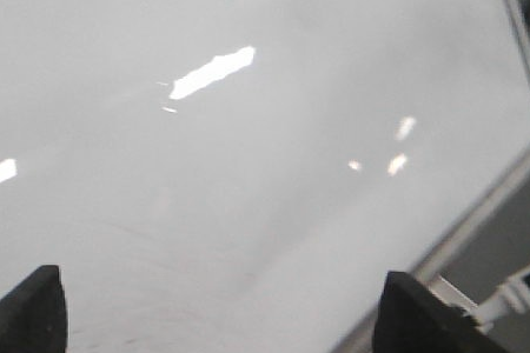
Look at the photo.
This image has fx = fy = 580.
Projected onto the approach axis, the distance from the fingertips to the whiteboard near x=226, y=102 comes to 200 mm.
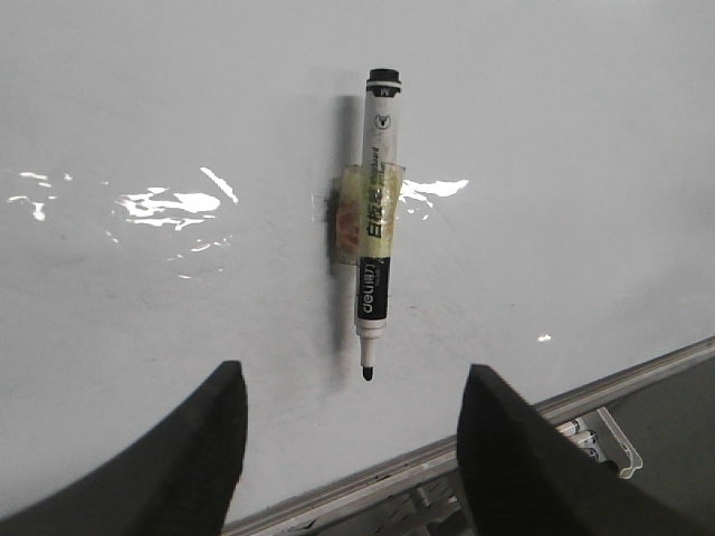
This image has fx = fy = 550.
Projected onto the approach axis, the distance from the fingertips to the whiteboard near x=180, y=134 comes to 115 mm.
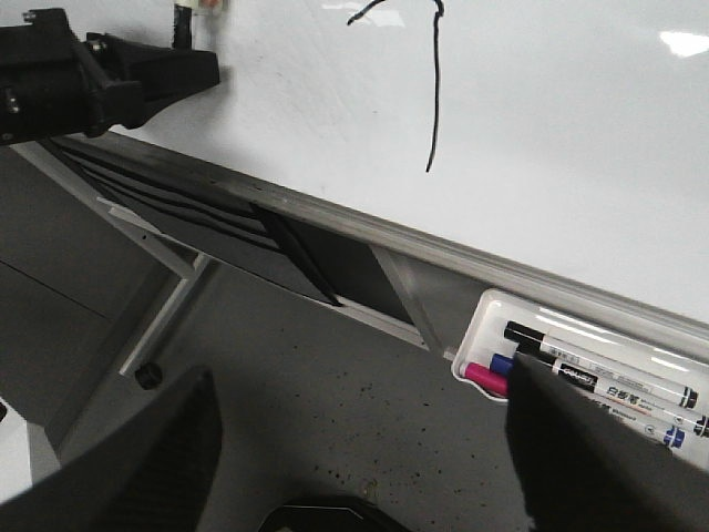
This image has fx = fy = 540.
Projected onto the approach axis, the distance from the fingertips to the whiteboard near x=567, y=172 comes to 181 mm.
